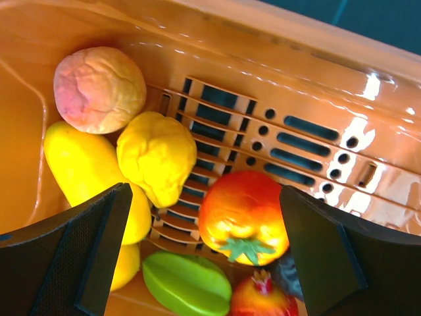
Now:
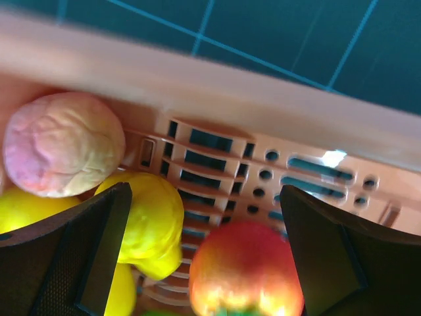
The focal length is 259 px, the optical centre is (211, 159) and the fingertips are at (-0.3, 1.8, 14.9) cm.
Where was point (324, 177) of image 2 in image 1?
[314, 135]
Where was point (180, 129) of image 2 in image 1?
[194, 86]
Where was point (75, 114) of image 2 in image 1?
[107, 63]
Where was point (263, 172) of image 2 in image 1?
[262, 128]
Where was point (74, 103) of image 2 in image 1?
[105, 54]
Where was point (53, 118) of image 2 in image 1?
[90, 66]
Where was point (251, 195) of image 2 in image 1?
[251, 147]
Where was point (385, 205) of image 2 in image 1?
[365, 160]
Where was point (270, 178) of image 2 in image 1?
[267, 133]
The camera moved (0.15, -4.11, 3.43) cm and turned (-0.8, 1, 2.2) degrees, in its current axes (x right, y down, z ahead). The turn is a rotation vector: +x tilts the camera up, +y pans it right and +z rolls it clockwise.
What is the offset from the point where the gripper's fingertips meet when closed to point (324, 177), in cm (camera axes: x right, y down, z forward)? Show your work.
Match in image 1: (314, 135)
Lens distortion: small
With the camera's turn undone = (314, 135) rotated by (0.8, -1, -2.2) degrees = (308, 128)
Shift in y = 128 - 177 = -49 px
Pixels from centre = 128 - 159 = -31 px
Depth = (focal length * move down - pixels from centre * move ahead) / shift = (259 * (-4.11) - (-31) * 3.43) / (-49) = (-1064.49 - (-106.33)) / (-49) = -958.16 / (-49) = 19.6 cm
Right of the camera = (x - centre x) * depth / focal length = (324 - 211) * 19.6 / 259 = 8.6 cm
Down from the camera = (y - centre y) * depth / focal length = (177 - 159) * 19.6 / 259 = 1.4 cm
Offset = (right, down, depth) - fingertips = (8.6, 1.4, 19.6) - (-0.3, 1.8, 14.9) = (8.9, -0.4, 4.7) cm
If I closed now, would that point be between the fingertips? no
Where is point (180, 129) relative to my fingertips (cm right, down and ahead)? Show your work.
Match in image 1: (194, 86)
Lens distortion: small
With the camera's turn undone = (194, 86) rotated by (0.8, -1, -2.2) degrees = (187, 83)
Shift in y = 83 - 129 = -46 px
Pixels from centre = 83 - 159 = -76 px
Depth = (focal length * move down - pixels from centre * move ahead) / shift = (259 * (-4.11) - (-76) * 3.43) / (-46) = (-1064.49 - (-260.68)) / (-46) = -803.81 / (-46) = 17.5 cm
Right of the camera = (x - centre x) * depth / focal length = (180 - 211) * 17.5 / 259 = -2.1 cm
Down from the camera = (y - centre y) * depth / focal length = (129 - 159) * 17.5 / 259 = -2.0 cm
Offset = (right, down, depth) - fingertips = (-2.1, -2.0, 17.5) - (-0.3, 1.8, 14.9) = (-1.8, -3.8, 2.6) cm
If I closed now, would that point be between the fingertips? no
